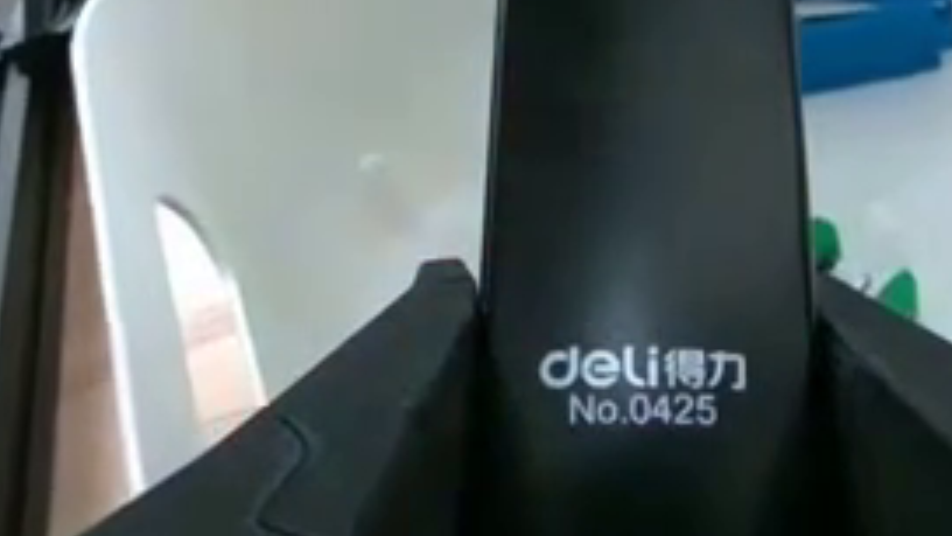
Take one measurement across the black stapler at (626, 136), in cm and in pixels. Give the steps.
Physical span ≈ 2.8 cm
Endpoints: (491, 136), (803, 136)
Span in pixels = 803 - 491 = 312 px
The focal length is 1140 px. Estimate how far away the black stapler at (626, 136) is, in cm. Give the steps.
Depth = focal length * physical span / span in pixels = 1140 * 2.8 / 312 = 10.2 cm
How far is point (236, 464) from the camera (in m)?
0.068
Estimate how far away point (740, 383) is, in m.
0.092
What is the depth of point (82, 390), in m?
0.251
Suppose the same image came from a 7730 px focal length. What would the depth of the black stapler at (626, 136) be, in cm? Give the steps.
Depth = focal length * physical span / span in pixels = 7730 * 2.8 / 312 = 69.4 cm
